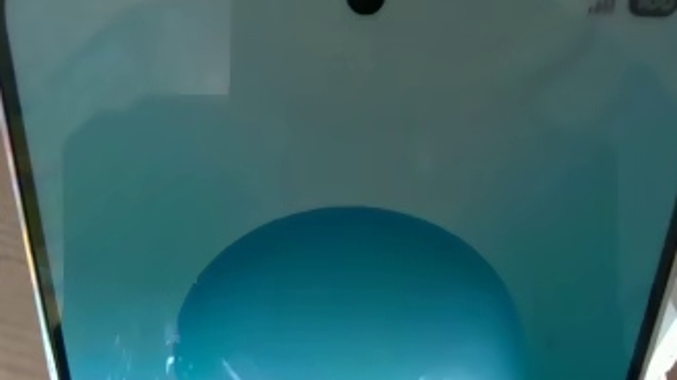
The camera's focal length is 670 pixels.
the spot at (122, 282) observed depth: 7.4 cm
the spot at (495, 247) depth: 7.3 cm
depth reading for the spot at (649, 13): 6.5 cm
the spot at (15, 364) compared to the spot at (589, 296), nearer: the spot at (589, 296)
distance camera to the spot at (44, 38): 6.6 cm
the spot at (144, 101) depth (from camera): 6.8 cm
